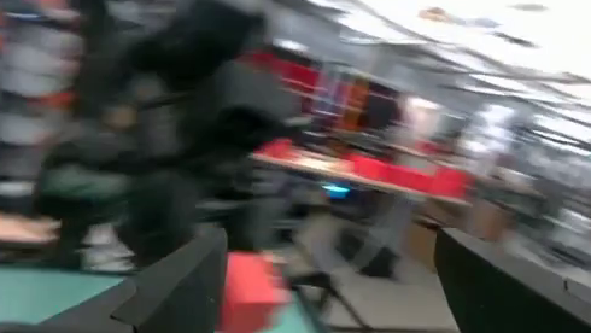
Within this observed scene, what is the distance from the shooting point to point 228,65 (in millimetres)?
233

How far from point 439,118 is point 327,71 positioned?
4.508 feet

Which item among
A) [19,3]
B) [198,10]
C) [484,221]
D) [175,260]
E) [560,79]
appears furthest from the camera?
[560,79]

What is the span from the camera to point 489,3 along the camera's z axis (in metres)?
4.057

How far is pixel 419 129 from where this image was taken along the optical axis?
425.2 centimetres

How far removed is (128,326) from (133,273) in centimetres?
57.0

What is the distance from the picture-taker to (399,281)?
2.973 m

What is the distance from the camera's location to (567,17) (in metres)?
3.814

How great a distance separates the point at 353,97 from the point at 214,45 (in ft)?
12.708

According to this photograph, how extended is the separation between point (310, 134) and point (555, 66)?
293.0 centimetres

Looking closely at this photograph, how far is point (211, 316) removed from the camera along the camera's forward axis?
0.090 meters

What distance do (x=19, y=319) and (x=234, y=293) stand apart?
0.392m

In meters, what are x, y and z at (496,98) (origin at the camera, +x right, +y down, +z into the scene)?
(2.246, -0.762, 4.362)

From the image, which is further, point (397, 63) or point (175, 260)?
point (397, 63)

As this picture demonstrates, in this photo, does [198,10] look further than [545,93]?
No

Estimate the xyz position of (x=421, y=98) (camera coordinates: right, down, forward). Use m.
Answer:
(1.421, -0.768, 4.412)

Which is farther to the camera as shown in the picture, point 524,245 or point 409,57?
point 409,57

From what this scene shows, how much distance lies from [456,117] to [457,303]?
4.740 meters

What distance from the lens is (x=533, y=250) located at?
11.243ft

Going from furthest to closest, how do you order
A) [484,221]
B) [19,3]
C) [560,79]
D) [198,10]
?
1. [560,79]
2. [484,221]
3. [19,3]
4. [198,10]

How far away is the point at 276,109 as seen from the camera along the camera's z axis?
237 millimetres

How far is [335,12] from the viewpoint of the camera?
436.8 cm

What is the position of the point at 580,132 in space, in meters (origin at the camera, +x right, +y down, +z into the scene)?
(3.021, -0.364, 4.107)
